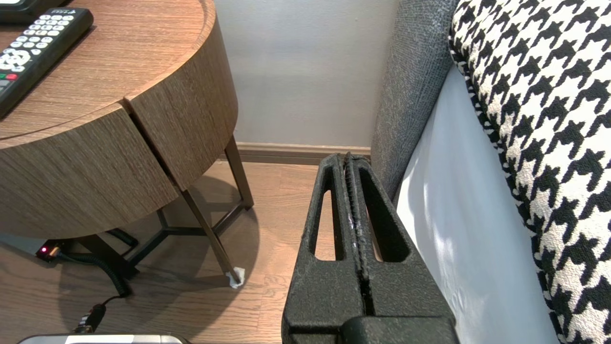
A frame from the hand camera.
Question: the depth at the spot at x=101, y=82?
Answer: Approximately 28.9cm.

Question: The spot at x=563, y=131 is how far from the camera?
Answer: 16.6cm, roughly.

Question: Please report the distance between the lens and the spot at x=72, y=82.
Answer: About 29.2cm.

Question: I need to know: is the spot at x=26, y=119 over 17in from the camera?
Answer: no

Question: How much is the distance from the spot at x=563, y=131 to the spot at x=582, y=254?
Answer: About 6.5cm apart.

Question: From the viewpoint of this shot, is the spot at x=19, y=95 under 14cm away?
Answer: no

